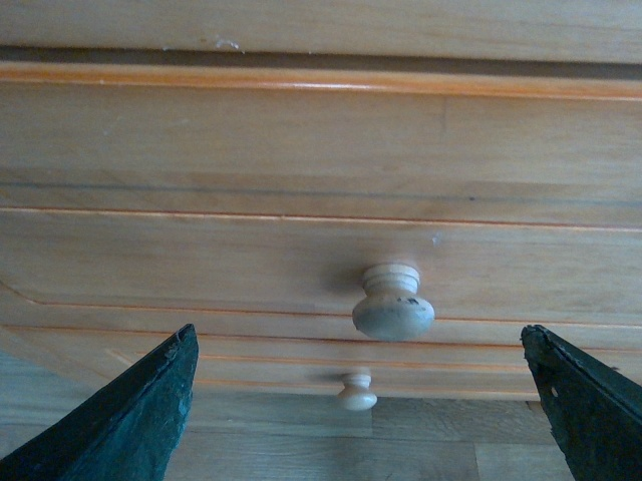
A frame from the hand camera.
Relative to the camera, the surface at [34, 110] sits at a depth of 74mm.
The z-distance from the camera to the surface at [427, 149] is 78mm.
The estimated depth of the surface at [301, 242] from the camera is 110mm.
